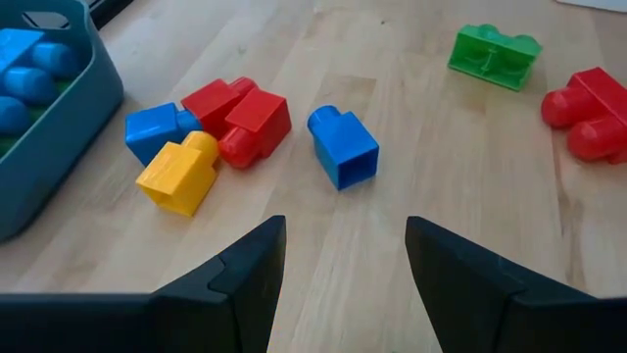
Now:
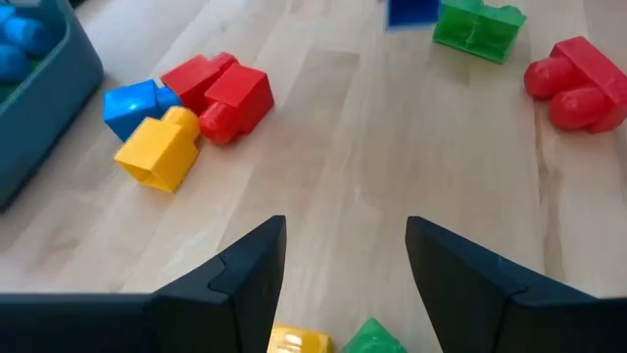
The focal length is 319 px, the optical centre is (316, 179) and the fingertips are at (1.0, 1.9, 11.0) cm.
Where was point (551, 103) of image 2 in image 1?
[569, 133]
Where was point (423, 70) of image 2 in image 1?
[439, 96]
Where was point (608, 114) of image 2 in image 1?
out of view
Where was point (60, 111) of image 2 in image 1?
[82, 132]
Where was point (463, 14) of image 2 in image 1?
[479, 42]
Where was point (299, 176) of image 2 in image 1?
[317, 202]
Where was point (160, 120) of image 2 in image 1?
[181, 144]
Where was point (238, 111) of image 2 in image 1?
[257, 136]
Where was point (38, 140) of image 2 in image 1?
[60, 161]
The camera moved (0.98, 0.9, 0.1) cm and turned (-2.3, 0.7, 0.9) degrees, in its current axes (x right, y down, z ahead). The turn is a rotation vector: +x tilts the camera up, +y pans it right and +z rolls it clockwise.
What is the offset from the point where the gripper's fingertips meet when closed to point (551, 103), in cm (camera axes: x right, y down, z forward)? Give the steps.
Match in image 1: (569, 133)
Lens distortion: small
Without the rotation = (569, 133) rotated by (2.3, -0.7, -0.9) degrees = (564, 116)
Shift in x = 564 - 551 = 13 px
Pixels from centre = 564 - 316 = 248 px
Depth = (focal length * move right - pixels from centre * move ahead) / shift = (319 * 0.98 - 248 * 0.1) / 13 = (312.62 - 24.8) / 13 = 287.82 / 13 = 22.1 cm
Right of the camera ~ 16.5 cm
Down from the camera ~ -5.4 cm
Offset = (right, down, depth) - fingertips = (16.5, -5.4, 22.1) - (1.0, 1.9, 11.0) = (15.5, -7.3, 11.1) cm
Would closing now pinch that exact spot? no
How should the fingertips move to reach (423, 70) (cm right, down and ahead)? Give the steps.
Match in image 1: (439, 96)
Lens distortion: small
Without the rotation = (439, 96) rotated by (2.3, -0.7, -0.9) degrees = (434, 81)
Shift in x = 434 - 423 = 11 px
Pixels from centre = 434 - 316 = 118 px
Depth = (focal length * move right - pixels from centre * move ahead) / shift = (319 * 0.98 - 118 * 0.1) / 11 = (312.62 - 11.8) / 11 = 300.82 / 11 = 27.3 cm
Right of the camera ~ 9.3 cm
Down from the camera ~ -9.5 cm
Offset = (right, down, depth) - fingertips = (9.3, -9.5, 27.3) - (1.0, 1.9, 11.0) = (8.3, -11.4, 16.3) cm
Would closing now pinch that exact spot? no
